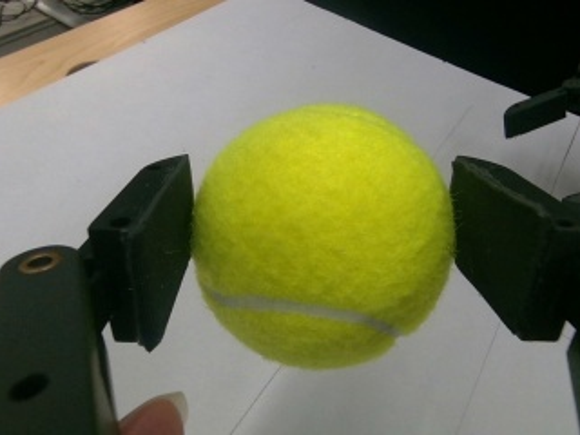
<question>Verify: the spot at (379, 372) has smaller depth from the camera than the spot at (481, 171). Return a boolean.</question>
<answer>false</answer>
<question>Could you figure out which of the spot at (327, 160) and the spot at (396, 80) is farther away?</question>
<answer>spot at (396, 80)</answer>
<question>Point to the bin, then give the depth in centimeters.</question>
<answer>not visible</answer>
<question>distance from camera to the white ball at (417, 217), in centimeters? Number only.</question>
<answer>no white ball in this image</answer>
